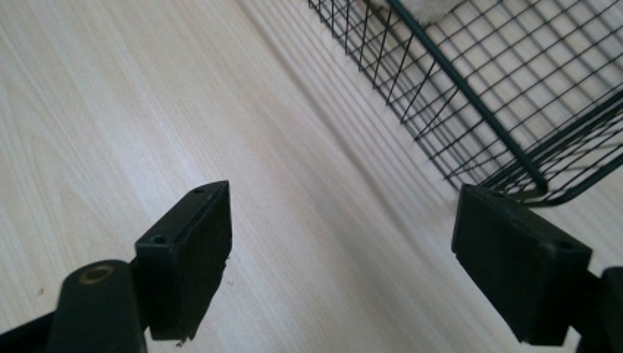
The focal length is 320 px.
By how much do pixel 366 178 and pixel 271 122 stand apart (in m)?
0.07

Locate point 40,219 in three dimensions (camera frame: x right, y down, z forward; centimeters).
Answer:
(-16.3, 2.6, 19.1)

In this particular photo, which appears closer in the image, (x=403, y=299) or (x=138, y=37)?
(x=403, y=299)

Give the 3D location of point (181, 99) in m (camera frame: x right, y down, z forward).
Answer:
(-0.080, -0.047, 0.196)

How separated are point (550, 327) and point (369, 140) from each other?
12.9cm

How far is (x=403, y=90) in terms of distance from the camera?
7.30 inches

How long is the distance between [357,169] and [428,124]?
0.146 ft

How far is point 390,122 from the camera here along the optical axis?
0.603 ft

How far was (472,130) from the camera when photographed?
173 mm

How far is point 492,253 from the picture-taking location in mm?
80

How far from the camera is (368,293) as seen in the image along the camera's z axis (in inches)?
6.72

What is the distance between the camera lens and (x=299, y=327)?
17.1cm

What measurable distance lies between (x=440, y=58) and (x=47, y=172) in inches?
8.96

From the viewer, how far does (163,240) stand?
0.07 m

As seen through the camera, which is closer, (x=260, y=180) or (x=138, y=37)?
(x=260, y=180)

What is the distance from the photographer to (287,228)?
17.9cm

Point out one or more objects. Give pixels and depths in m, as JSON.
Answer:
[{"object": "basket wall", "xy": [470, 94], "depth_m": 0.101}]
